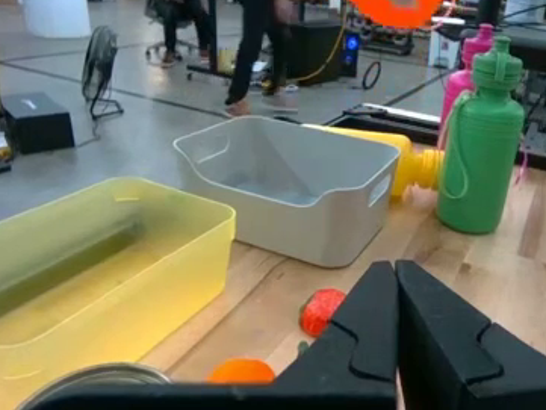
Question: Camera-wise, the spot at pixel [201, 73] or the spot at pixel [505, 211], which is closer?
Answer: The spot at pixel [505, 211]

Question: I'd like to know which is nearer the camera: the spot at pixel [331, 73] or the spot at pixel [542, 324].
Answer: The spot at pixel [542, 324]

Question: depth from camera for the spot at pixel [474, 130]
Answer: 0.45 m

Question: Along the viewing direction, how far away is the spot at pixel [316, 85]?
Answer: 4.81 m

Question: What depth does the camera see the spot at pixel [309, 29] at?
Answer: 4.67 m

Question: How far is the spot at pixel [331, 73] away from the spot at pixel [316, 85]?
Answer: 0.32 m

